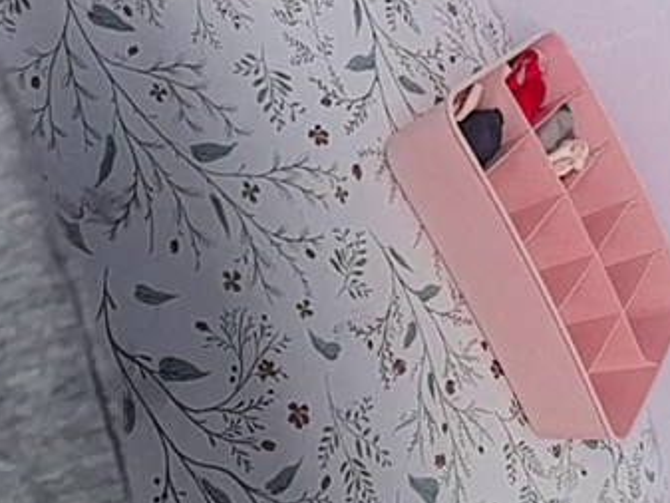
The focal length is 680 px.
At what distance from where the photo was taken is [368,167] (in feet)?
1.66

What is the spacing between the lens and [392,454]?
0.45 meters

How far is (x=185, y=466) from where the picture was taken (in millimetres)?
359

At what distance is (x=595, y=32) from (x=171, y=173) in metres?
0.47

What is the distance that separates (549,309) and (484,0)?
37.2 cm

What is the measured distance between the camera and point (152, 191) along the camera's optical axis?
39.1 cm

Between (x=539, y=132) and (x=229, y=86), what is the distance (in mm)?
285

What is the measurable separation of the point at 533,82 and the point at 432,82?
0.330ft

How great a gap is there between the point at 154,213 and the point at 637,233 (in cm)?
47.6

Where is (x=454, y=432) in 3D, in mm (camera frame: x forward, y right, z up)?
(493, 92, -134)

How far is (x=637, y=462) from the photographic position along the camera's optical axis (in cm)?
65.5

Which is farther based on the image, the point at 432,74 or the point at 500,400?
the point at 432,74

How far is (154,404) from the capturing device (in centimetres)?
35.8

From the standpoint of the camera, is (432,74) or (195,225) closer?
(195,225)

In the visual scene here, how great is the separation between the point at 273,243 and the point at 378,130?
0.15 meters

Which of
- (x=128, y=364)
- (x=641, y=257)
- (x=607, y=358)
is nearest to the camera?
(x=128, y=364)

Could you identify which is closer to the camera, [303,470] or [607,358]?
[303,470]

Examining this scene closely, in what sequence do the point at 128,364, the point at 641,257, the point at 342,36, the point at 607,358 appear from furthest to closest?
the point at 641,257
the point at 607,358
the point at 342,36
the point at 128,364

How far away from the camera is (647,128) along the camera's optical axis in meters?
0.62

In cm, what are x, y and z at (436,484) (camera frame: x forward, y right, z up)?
(47.0, 7.7, -16.7)

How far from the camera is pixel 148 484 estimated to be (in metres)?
0.34

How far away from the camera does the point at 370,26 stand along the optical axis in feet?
1.82

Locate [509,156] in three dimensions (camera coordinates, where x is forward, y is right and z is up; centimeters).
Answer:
(54.9, 14.6, 7.9)
